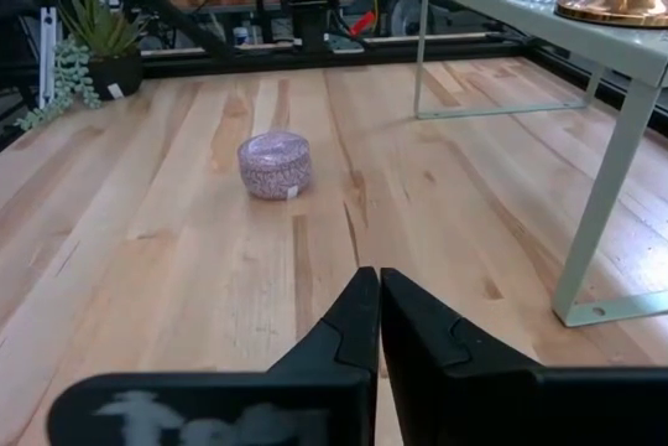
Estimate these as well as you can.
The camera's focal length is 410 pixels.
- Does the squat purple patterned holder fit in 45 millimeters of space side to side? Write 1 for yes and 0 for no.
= 0
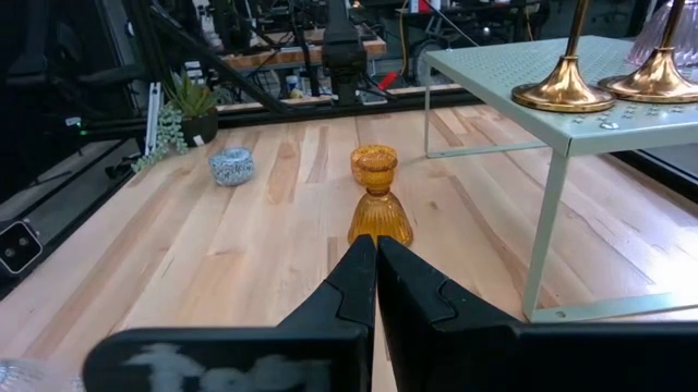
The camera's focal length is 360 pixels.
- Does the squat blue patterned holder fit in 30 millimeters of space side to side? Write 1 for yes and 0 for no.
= 0
